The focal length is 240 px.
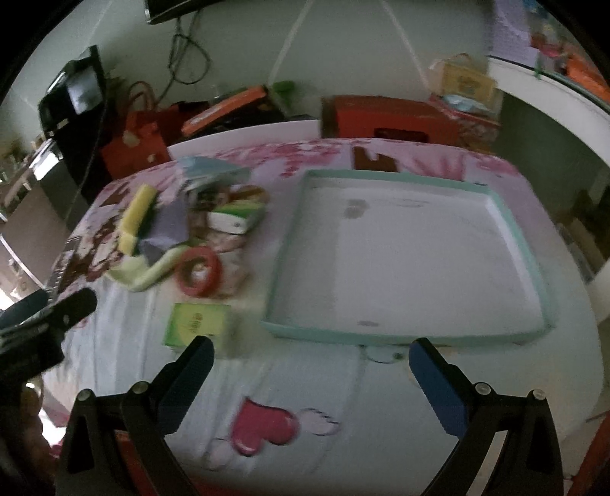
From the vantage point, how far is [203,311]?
199 mm

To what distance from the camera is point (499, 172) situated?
0.35 metres

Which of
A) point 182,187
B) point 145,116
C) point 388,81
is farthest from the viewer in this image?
point 388,81

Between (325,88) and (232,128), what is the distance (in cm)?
36.6

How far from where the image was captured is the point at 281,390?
0.17 metres

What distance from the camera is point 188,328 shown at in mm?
189

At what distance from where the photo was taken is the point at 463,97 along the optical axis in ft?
1.48

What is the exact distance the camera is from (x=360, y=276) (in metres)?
0.23

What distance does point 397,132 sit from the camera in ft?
1.60

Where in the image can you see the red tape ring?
(198, 271)

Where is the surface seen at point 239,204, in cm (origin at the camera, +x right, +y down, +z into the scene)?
(-8.8, -8.2, 28.0)

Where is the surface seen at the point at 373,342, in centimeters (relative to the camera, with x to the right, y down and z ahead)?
(5.3, 6.0, 18.1)

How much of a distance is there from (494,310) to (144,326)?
383mm

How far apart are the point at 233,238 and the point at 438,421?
0.27 metres

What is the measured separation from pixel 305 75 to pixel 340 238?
2.239 ft

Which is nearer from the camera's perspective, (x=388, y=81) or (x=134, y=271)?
(x=134, y=271)

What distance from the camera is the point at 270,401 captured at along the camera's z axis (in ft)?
0.55

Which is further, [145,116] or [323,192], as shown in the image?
[145,116]

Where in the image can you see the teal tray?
[534, 275]
